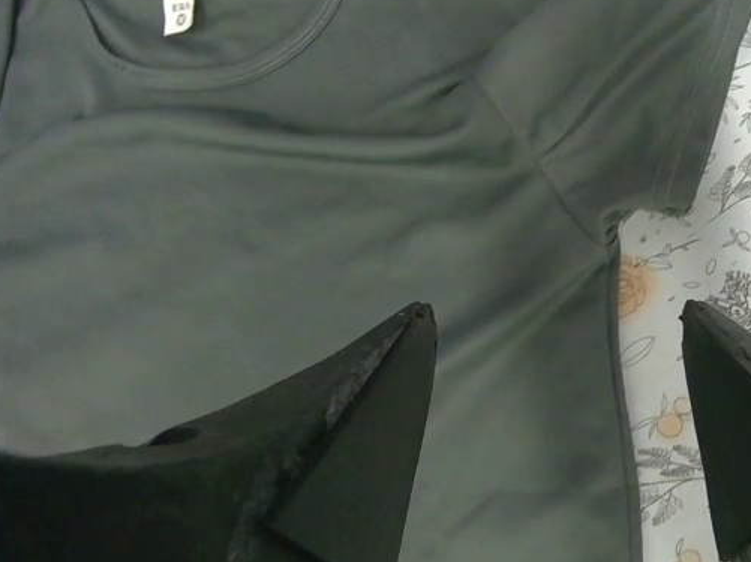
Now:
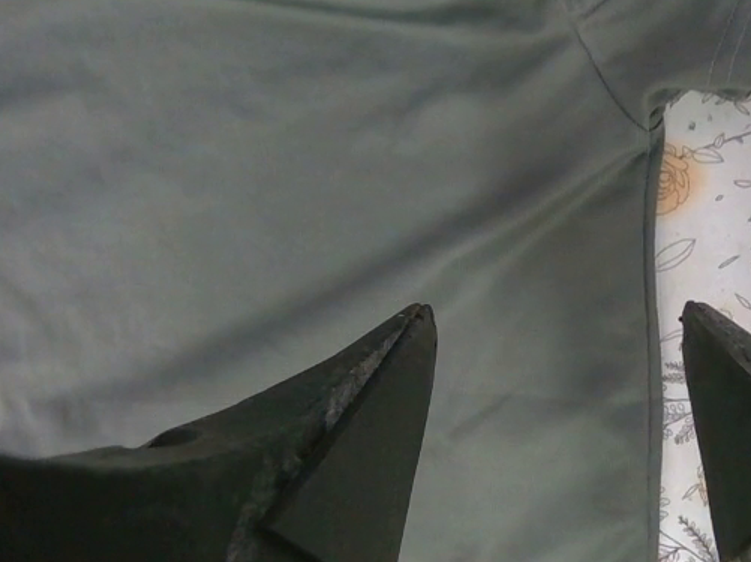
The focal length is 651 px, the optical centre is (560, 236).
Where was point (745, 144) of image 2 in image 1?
[689, 251]
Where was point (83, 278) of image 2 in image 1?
[96, 410]
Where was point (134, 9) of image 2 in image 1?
[152, 166]
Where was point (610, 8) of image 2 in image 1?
[566, 145]
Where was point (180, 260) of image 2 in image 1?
[190, 386]
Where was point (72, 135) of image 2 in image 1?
[91, 279]
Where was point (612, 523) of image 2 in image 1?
out of view
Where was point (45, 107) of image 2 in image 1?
[67, 255]
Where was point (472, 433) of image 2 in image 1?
[467, 532]
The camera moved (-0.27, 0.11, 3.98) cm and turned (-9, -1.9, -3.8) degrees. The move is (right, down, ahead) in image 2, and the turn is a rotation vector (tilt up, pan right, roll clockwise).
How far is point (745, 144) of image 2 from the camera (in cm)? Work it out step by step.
In image 1: (689, 251)
Lens distortion: small
Without the rotation = (689, 251) rotated by (9, 1.9, 3.8) degrees = (715, 157)
Disparity in x = 715 - 745 = -30 px
Pixels from centre = 715 - 560 = 155 px
Depth = (focal length * move right - pixels from centre * move ahead) / disparity = (651 * (-0.27) - 155 * 3.98) / (-30) = (-175.77 - 616.9) / (-30) = -792.67 / (-30) = 26.4 cm
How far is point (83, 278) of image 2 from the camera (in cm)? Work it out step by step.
In image 1: (96, 410)
Lens distortion: too large to triangulate
Depth by eye ≈ 31.3 cm
